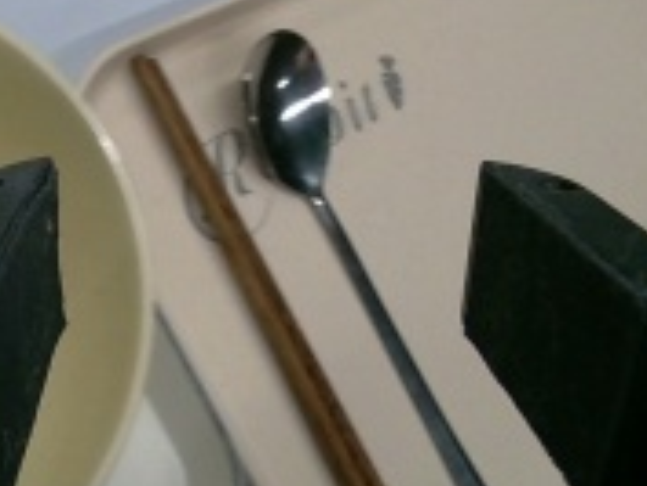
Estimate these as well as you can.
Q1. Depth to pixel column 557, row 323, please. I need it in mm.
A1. That's 92 mm.

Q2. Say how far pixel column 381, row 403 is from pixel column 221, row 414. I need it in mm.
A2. roughly 61 mm

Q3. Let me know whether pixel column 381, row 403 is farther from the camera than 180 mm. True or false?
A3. True

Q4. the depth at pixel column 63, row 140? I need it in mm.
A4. Roughly 157 mm from the viewpoint.

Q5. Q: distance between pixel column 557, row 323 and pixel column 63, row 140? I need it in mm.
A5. Straight line: 106 mm.

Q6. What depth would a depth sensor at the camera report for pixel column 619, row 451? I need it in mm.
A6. I'd estimate 82 mm.

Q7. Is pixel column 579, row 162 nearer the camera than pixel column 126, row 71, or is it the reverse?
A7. It looks like pixel column 126, row 71 is nearer.

